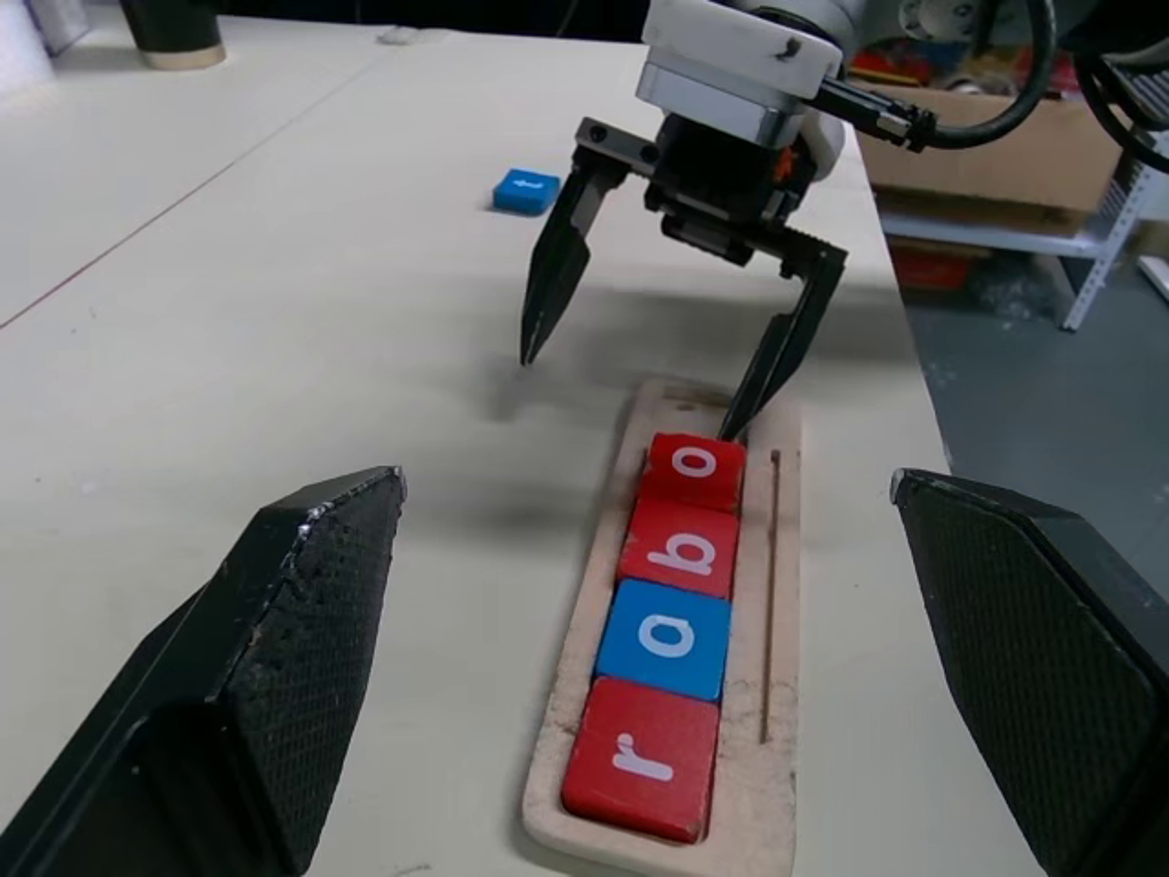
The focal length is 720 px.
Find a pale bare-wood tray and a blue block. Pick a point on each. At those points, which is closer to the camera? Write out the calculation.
Pale bare-wood tray: pixel (749, 841), depth ≈ 15.9 cm
Blue block: pixel (667, 634), depth ≈ 19.1 cm
Depths: 15.9 < 19.1
Answer: pale bare-wood tray
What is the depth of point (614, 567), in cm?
21.3
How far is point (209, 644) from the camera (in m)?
0.06
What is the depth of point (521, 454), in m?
0.25
